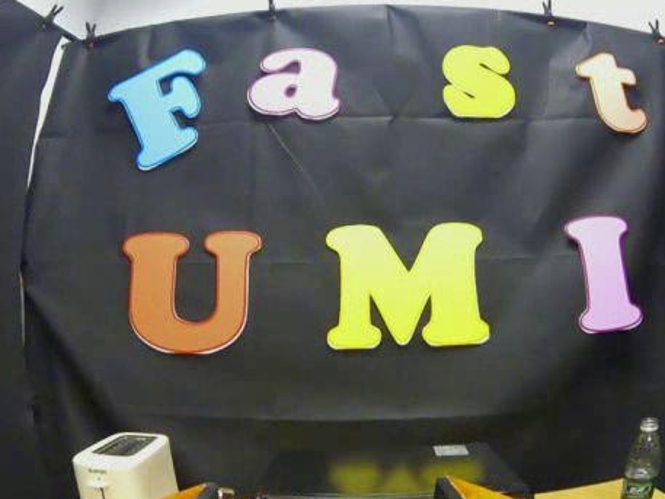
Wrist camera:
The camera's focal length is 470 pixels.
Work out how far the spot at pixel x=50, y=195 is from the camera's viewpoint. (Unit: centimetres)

I'd say 97.9 cm.

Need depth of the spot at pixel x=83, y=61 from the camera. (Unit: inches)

Somewhere near 43.0 in.

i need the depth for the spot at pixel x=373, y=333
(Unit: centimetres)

Approximately 94.1 cm.

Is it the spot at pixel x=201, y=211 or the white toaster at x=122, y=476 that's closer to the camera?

Looks like the white toaster at x=122, y=476.

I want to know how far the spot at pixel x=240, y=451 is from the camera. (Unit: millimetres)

I'd estimate 862 mm.

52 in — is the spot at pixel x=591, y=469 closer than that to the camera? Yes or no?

Yes.

